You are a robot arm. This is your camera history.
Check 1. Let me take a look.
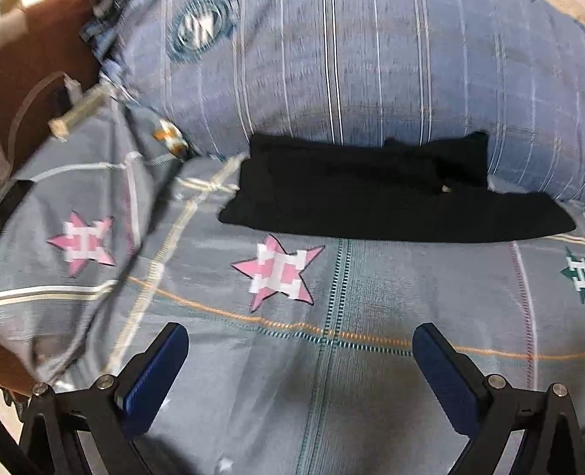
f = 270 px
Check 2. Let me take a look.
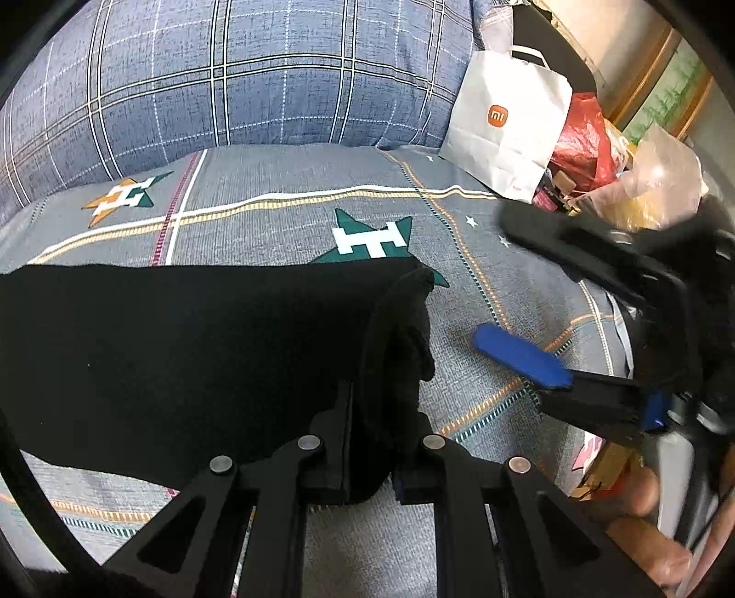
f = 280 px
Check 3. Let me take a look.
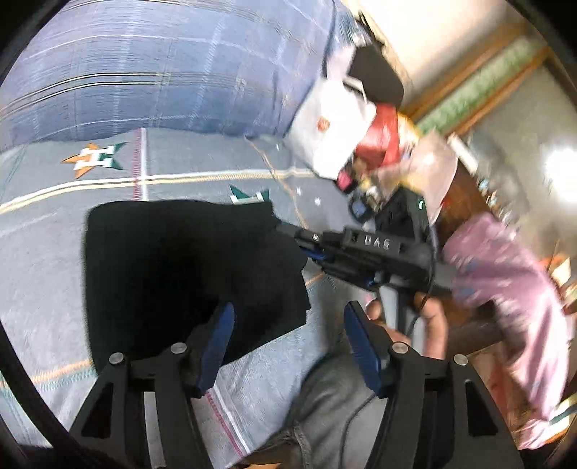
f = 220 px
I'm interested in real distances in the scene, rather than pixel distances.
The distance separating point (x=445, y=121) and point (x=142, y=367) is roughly 1602 mm.
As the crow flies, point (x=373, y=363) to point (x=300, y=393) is 225 mm.
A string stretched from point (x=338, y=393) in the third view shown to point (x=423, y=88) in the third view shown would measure 1765 mm.
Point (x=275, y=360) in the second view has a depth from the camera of 134 mm.
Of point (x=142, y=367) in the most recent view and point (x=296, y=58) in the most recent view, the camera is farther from point (x=296, y=58) in the most recent view.
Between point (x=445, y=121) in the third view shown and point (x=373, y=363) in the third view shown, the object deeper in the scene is point (x=445, y=121) in the third view shown.
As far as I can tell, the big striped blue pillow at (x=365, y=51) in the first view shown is 344 mm from the camera.
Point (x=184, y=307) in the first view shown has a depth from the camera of 269 mm.
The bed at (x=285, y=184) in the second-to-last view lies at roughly 226 mm from the camera.
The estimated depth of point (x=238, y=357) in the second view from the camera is 131 mm.
